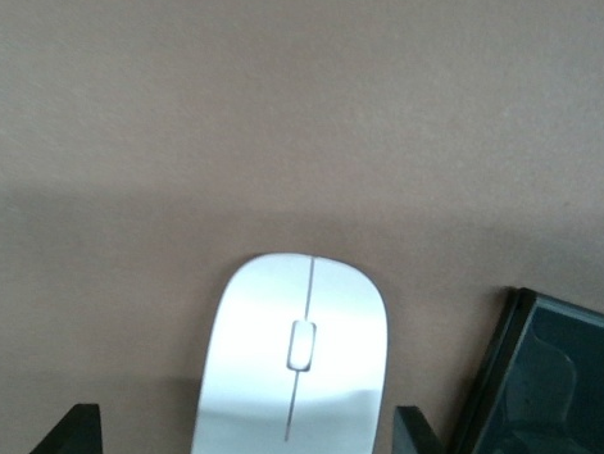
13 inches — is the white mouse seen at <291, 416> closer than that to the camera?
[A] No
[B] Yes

B

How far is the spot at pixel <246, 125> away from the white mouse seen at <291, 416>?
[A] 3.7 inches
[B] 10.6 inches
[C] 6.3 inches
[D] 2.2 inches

A

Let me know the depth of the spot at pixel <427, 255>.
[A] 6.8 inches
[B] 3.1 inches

A

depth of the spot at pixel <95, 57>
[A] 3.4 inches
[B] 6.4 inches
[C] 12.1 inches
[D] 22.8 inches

B

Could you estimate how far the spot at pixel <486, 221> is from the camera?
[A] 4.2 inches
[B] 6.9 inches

B

